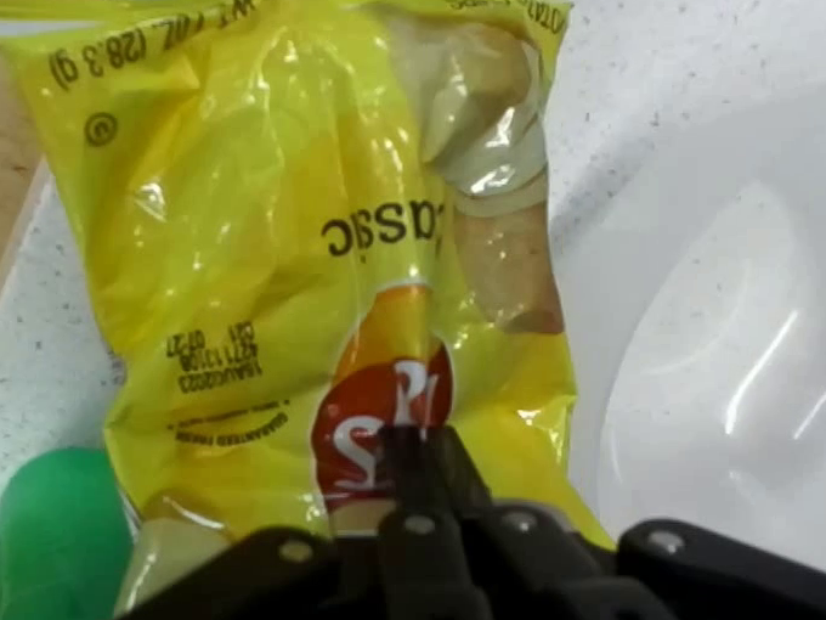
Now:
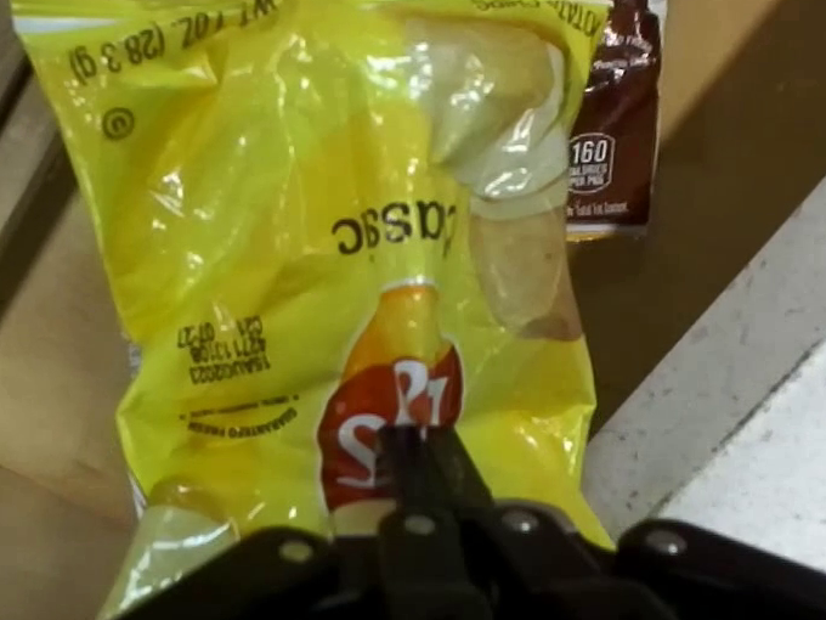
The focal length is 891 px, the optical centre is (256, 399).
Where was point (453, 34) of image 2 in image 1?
moved
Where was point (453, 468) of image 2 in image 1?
on the gripper
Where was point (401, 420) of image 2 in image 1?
moved
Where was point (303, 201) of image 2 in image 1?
moved
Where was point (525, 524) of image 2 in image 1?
on the gripper
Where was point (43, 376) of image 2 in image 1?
out of view
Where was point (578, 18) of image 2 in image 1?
moved
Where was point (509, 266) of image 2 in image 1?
moved
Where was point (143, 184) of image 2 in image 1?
moved
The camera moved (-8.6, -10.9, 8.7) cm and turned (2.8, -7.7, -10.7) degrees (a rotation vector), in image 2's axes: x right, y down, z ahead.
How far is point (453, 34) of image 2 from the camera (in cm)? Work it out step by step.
In image 1: it moved, so can't triangulate
Estimated depth ≈ 15.7 cm
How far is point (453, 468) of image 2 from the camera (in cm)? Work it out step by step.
In image 1: it moves with the camera, so can't triangulate
Estimated depth ≈ 14.8 cm
